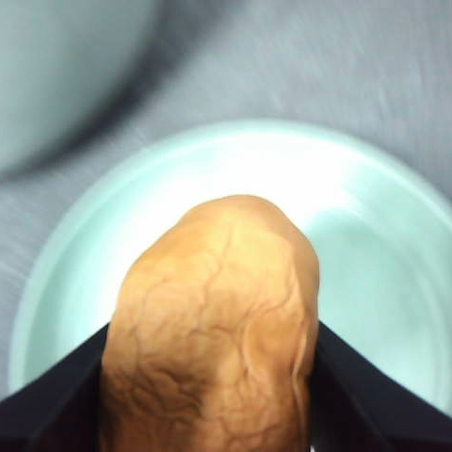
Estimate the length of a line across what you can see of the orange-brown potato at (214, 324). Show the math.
True size ≈ 4.3 cm
Edge pixels: (111, 322), (316, 326)
Size in pixels = √((316 - 111)² + (326 - 322)²) = 205 px
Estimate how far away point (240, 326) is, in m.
0.082
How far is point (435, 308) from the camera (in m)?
0.175
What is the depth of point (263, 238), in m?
0.090
